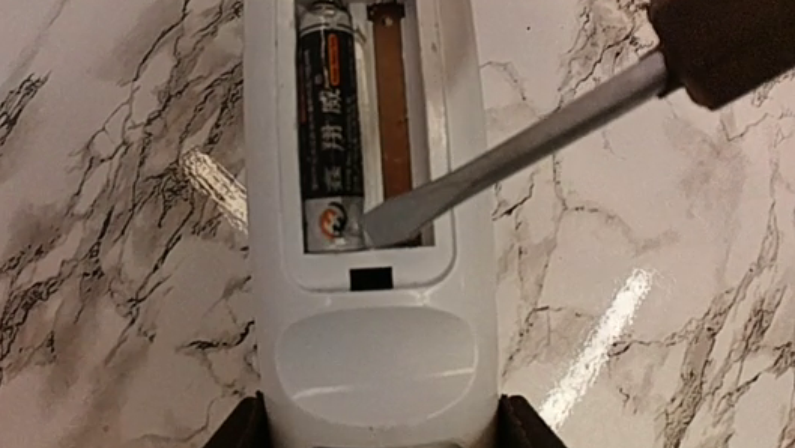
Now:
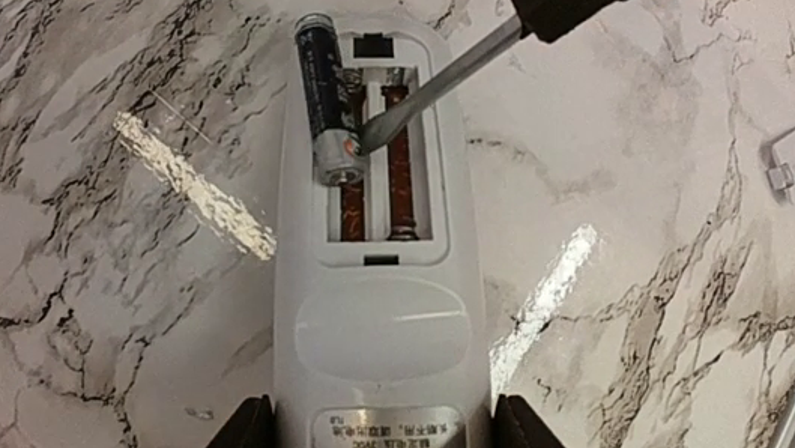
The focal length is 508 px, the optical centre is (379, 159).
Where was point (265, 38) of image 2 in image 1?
hidden
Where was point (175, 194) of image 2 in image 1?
hidden
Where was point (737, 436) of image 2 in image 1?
[771, 444]
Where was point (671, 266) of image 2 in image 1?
[720, 304]
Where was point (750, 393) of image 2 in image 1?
[782, 408]
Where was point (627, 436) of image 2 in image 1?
[684, 437]
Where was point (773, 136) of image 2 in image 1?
out of view
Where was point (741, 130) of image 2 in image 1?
[780, 193]
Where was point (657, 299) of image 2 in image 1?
[709, 330]
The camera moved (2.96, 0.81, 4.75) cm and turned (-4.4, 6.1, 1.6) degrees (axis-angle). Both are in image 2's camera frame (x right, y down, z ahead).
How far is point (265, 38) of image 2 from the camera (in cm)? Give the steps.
Same point in image 1: hidden, so can't triangulate
Estimated depth: about 14.5 cm
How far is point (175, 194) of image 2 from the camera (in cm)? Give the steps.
Same point in image 1: hidden, so can't triangulate
Estimated depth: about 13.0 cm
